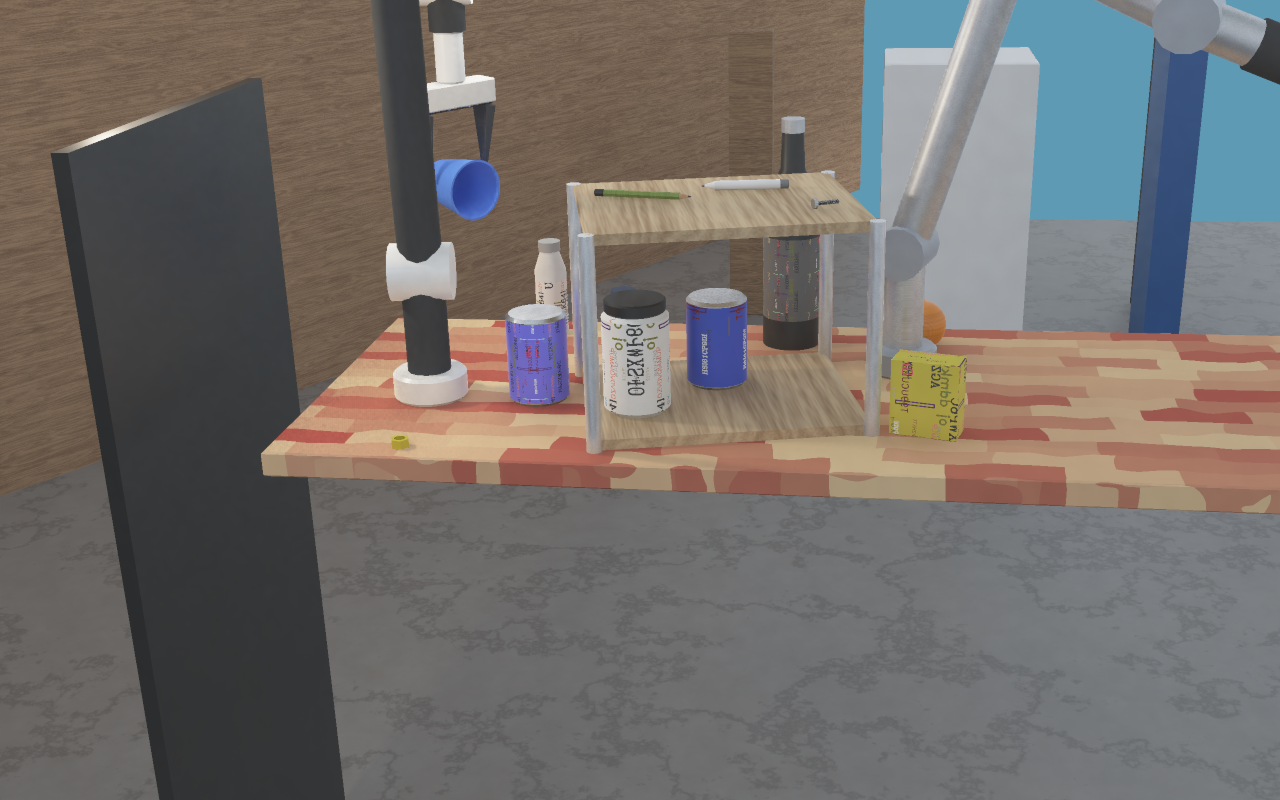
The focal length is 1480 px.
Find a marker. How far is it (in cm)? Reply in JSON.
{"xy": [748, 184], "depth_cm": 175.1}
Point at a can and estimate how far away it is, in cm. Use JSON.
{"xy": [716, 338], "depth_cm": 177.0}
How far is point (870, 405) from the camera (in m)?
1.66
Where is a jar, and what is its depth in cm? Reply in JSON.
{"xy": [636, 353], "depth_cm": 168.3}
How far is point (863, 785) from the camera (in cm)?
253.4
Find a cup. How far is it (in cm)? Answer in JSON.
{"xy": [467, 187], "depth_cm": 222.8}
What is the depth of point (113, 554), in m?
3.46
